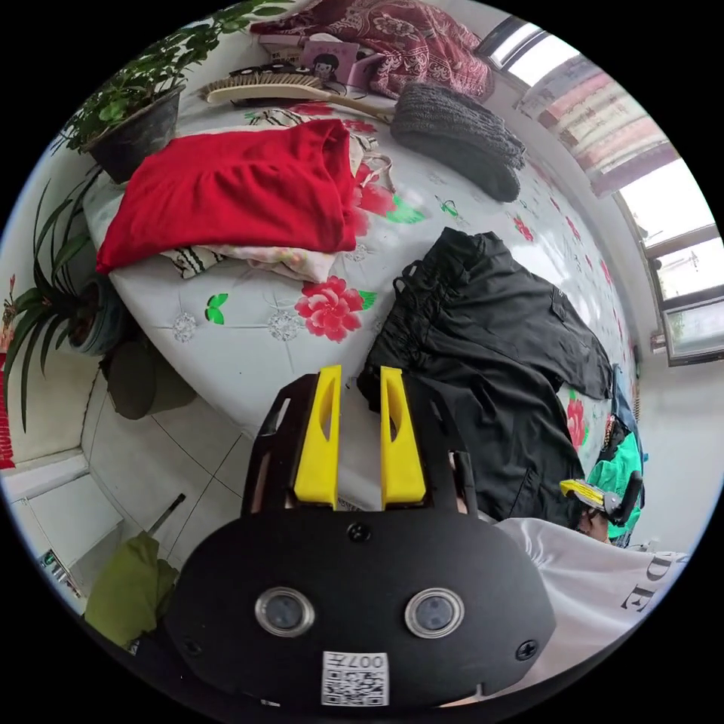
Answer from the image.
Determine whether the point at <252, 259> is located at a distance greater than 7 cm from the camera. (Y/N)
Y
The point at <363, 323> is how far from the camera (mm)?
199 mm.
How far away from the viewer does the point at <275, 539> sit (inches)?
About 1.6 in.
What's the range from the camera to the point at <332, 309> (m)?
Looks like 0.192 m.
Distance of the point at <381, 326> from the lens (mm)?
Looks like 205 mm.
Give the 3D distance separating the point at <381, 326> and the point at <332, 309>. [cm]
Roughly 5.0 cm in a straight line.
